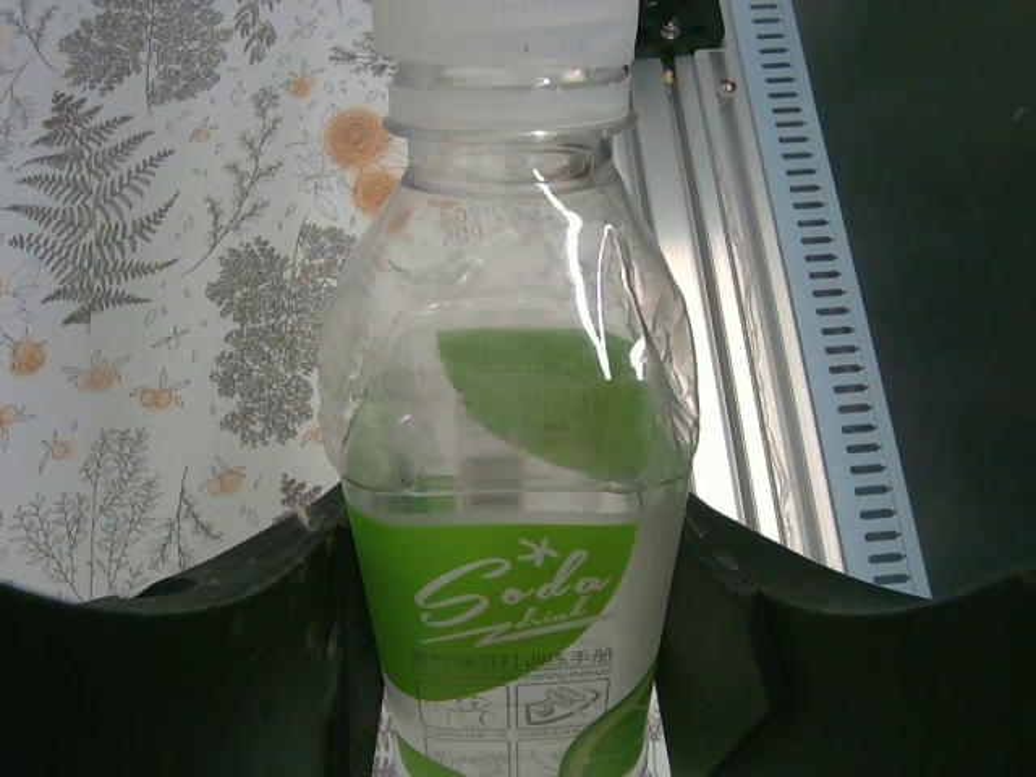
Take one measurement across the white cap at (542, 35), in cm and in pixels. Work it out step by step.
Physical size ≈ 3.1 cm
Opposite edges: (374, 35), (635, 35)
Apparent size = 635 - 374 = 261 px
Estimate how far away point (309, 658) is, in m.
0.084
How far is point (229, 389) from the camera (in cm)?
34.0
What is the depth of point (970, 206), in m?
0.369
